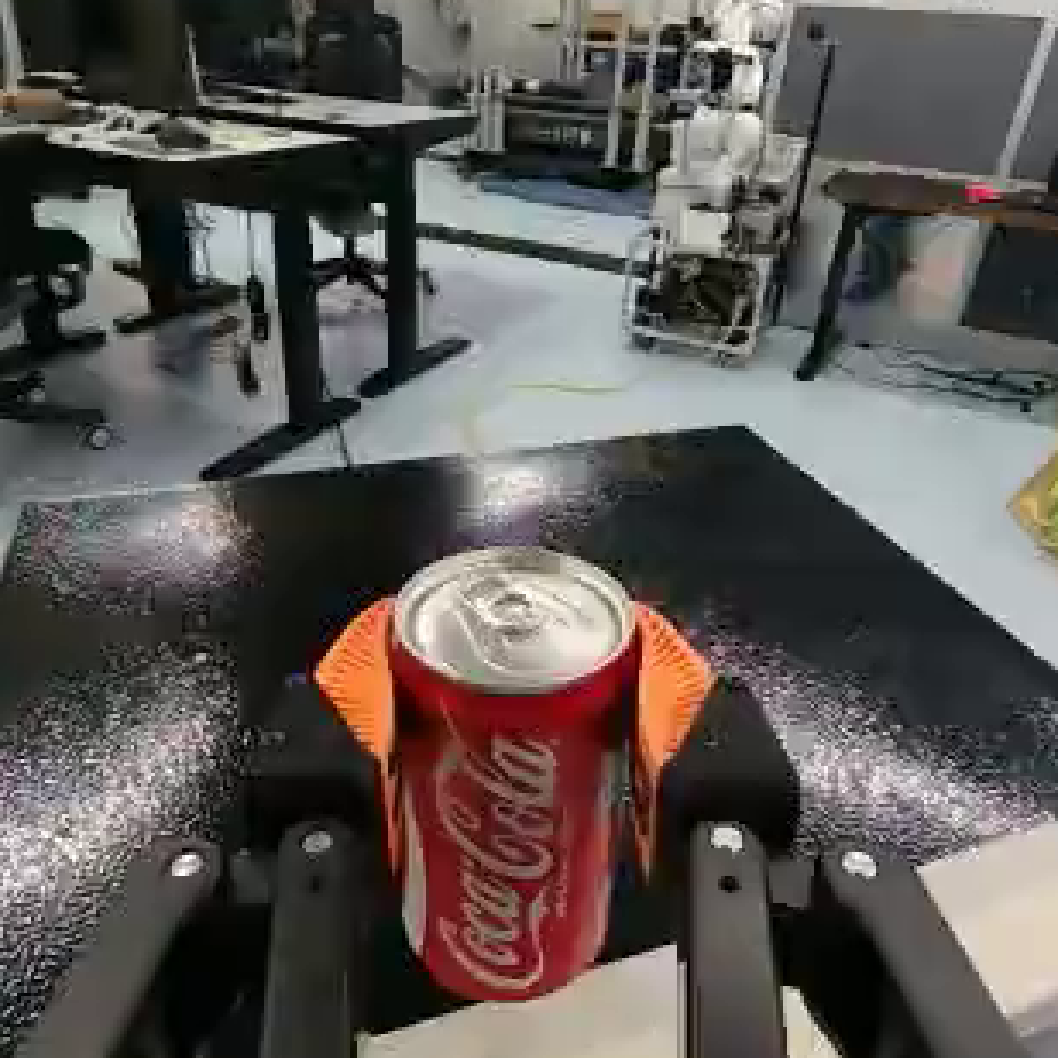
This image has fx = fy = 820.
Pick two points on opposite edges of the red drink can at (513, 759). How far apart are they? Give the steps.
Real size ≈ 11.3 cm
Opposite edges: (513, 547), (513, 997)
Apparent size = 997 - 547 = 450 px
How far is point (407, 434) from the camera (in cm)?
236.9
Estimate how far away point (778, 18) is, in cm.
248.8
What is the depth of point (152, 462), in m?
2.140
